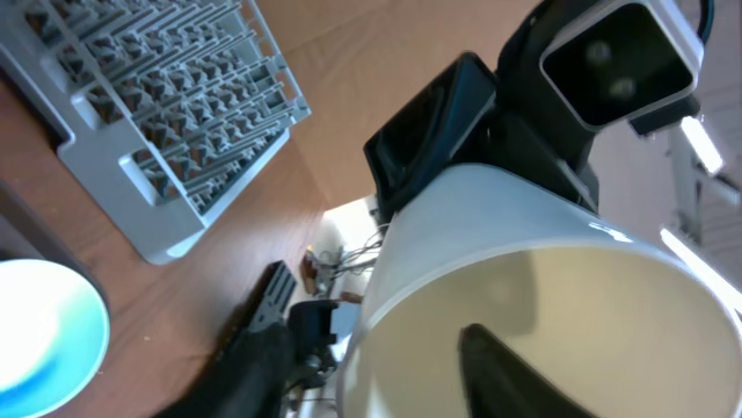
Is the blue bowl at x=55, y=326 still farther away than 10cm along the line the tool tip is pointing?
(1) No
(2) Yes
(2) Yes

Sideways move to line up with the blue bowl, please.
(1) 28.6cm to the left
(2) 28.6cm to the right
(1) 28.6cm to the left

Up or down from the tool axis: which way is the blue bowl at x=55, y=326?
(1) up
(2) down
(2) down

